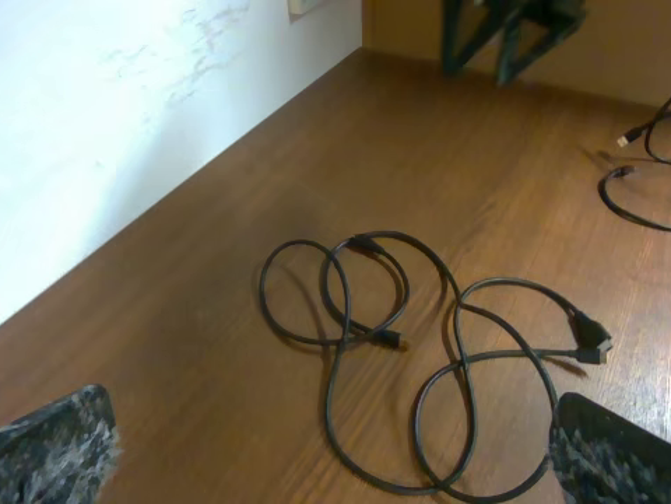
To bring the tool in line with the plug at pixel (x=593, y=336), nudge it right.
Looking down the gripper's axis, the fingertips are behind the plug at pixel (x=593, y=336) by 0.303 metres.
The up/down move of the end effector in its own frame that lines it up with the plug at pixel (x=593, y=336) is 0.205 metres down.
